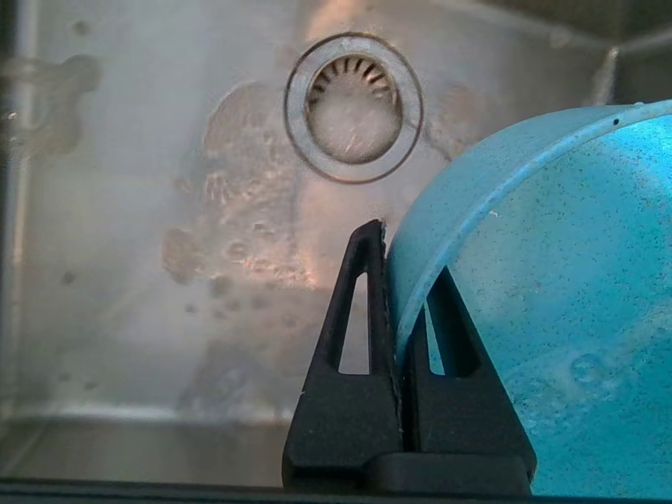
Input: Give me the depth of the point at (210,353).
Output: About 36.4 centimetres.
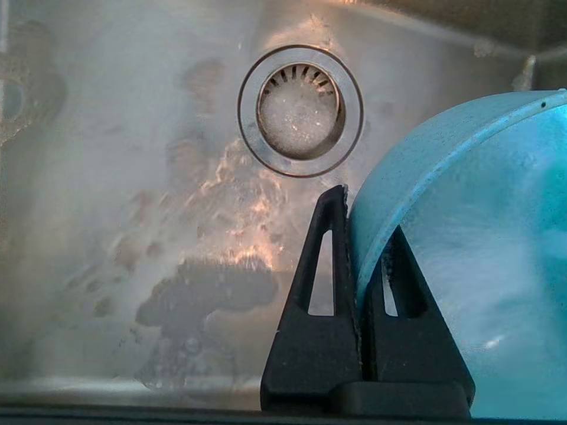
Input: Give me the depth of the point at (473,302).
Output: About 15.2 centimetres.
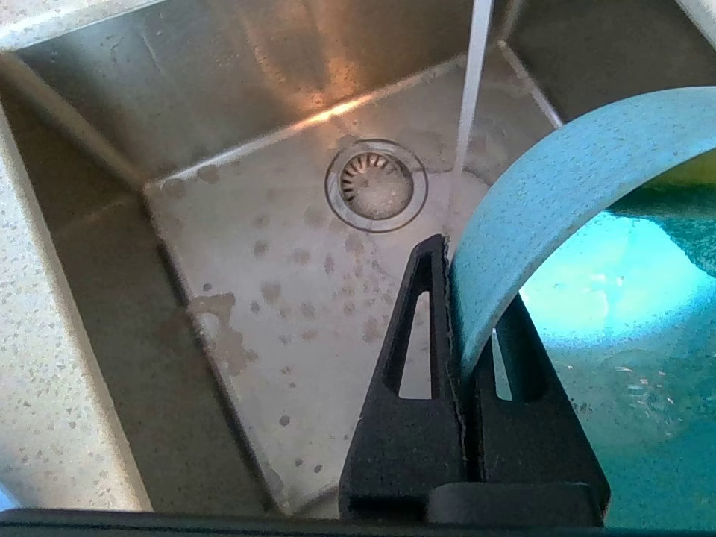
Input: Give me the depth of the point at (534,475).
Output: About 7.0 centimetres.
